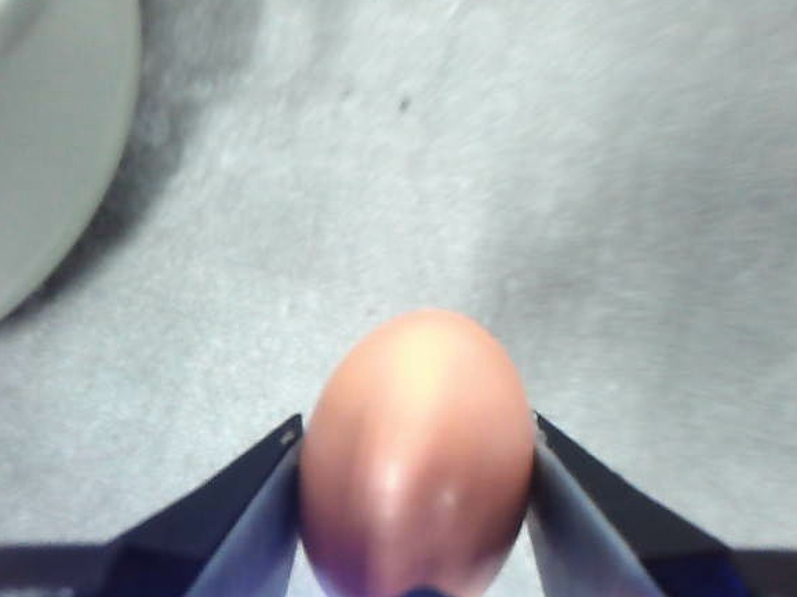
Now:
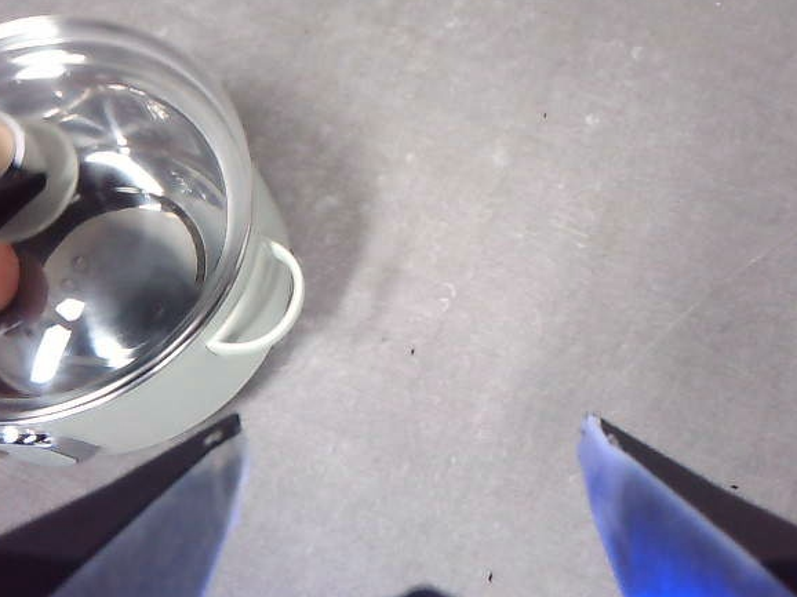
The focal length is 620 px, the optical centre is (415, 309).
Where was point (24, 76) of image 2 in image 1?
out of view
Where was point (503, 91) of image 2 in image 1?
out of view
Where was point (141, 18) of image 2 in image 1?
out of view
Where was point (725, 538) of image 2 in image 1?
on the gripper
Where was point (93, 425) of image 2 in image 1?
out of view
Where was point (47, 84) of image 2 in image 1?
out of view
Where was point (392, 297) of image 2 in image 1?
[347, 17]
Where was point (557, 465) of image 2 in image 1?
[709, 259]
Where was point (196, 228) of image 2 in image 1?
out of view
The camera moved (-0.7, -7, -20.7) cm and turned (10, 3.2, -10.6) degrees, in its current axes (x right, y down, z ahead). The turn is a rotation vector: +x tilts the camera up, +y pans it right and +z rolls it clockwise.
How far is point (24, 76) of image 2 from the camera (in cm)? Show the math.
In image 1: out of view, so can't triangulate
Depth ≈ 37.1 cm
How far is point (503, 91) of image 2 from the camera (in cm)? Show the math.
In image 1: out of view, so can't triangulate
Depth ≈ 54.1 cm
